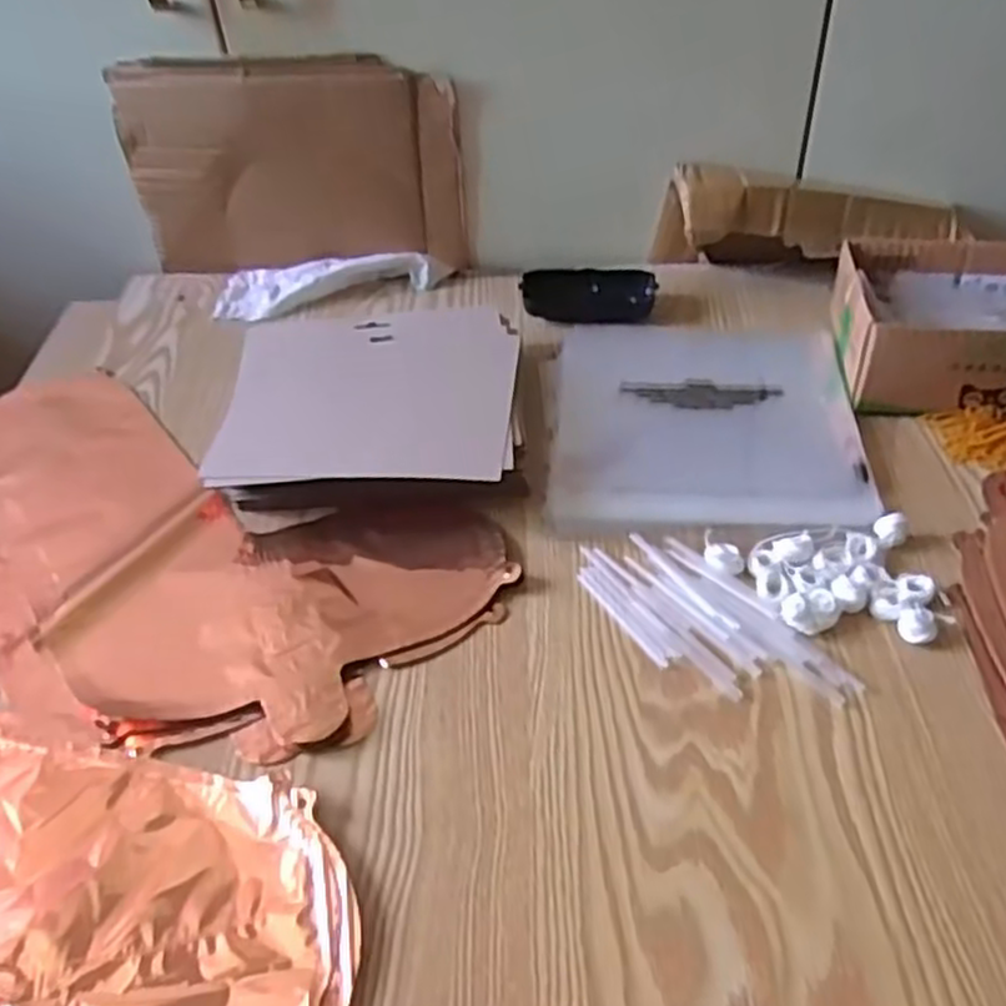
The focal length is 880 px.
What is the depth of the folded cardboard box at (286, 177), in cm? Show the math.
Endpoints: (125, 161), (460, 156)
Physical size ≈ 28.0 cm
Size in the image = √((460 - 125)² + (161 - 156)²) = 335 px
Depth = focal length · physical size / size in the image = 880 · 28.0 / 335 = 73.6 cm
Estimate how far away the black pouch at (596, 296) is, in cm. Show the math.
Endpoints: (519, 289), (658, 289)
Physical size ≈ 11.5 cm
Size in the image = 658 - 519 = 139 px
Depth = focal length · physical size / size in the image = 880 · 11.5 / 139 = 72.8 cm
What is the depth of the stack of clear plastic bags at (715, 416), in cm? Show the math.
Endpoints: (550, 453), (865, 451)
Physical size ≈ 22.3 cm
Size in the image = √((865 - 550)² + (453 - 451)²) = 315 px
Depth = focal length · physical size / size in the image = 880 · 22.3 / 315 = 62.3 cm
